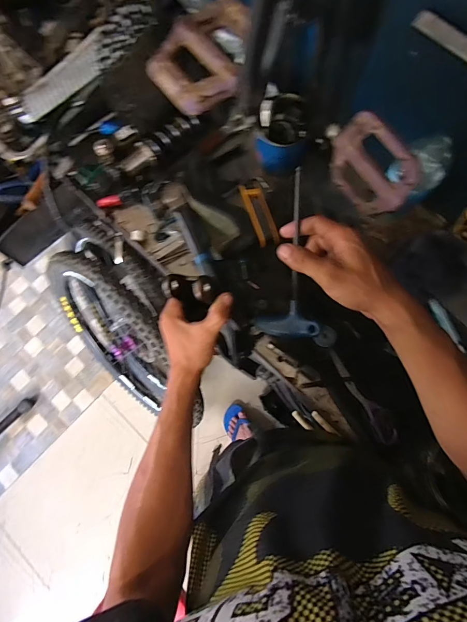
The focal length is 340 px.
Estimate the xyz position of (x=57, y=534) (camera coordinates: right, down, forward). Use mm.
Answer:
(-671, 854, 1295)

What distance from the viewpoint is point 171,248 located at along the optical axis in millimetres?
631

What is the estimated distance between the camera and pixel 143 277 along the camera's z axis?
2.905 ft

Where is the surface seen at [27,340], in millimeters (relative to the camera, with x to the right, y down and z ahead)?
(-902, 130, 1485)

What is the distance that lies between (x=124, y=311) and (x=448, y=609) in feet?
2.499

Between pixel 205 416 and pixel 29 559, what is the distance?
2.727 feet

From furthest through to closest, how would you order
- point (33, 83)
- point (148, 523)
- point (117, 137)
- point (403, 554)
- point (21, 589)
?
point (21, 589) > point (117, 137) > point (33, 83) > point (148, 523) > point (403, 554)

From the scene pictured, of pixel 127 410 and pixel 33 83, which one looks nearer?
pixel 33 83

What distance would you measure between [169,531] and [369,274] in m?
0.346

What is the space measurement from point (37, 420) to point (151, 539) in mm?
1278

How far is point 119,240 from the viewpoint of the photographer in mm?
711

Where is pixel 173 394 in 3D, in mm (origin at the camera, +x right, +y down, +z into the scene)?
(-76, 105, 430)

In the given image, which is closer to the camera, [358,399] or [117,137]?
[358,399]

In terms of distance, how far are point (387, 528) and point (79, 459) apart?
1394 mm

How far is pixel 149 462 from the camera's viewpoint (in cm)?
40.2

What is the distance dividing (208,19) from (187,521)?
542mm

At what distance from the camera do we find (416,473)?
517mm

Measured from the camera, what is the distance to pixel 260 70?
11.29 inches

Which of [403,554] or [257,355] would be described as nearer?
[403,554]

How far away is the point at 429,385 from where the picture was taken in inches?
14.06

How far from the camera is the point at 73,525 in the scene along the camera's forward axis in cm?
129.6

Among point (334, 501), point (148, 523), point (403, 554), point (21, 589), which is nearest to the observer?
point (403, 554)

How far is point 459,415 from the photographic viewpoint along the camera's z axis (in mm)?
346
